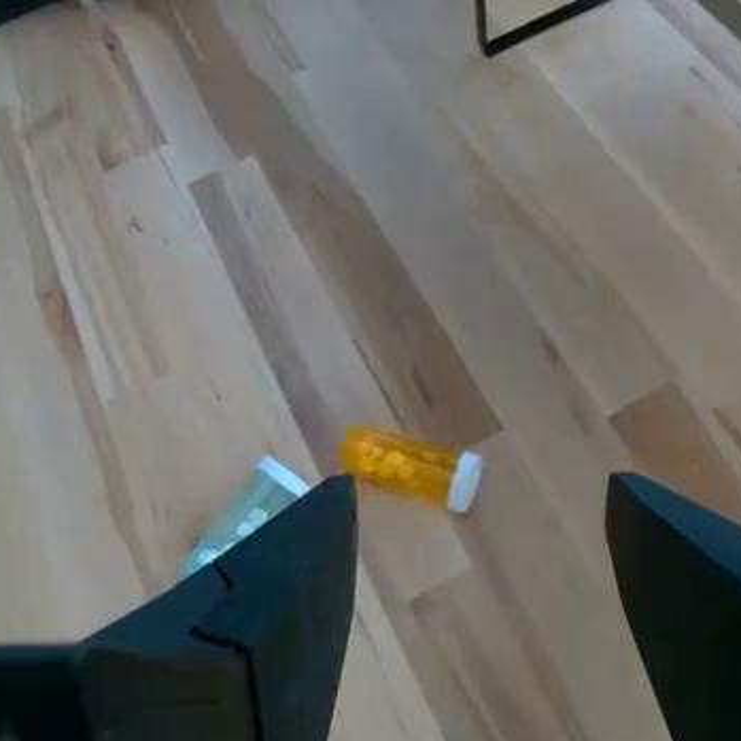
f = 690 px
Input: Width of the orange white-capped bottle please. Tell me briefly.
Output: 2.4 centimeters or so.
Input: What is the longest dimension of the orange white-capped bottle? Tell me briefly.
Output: Approximately 6.4 centimeters.
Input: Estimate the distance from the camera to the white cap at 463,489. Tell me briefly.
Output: Estimated at 30.9 centimeters.
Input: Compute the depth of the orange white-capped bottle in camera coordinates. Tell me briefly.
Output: Around 31.7 centimeters.
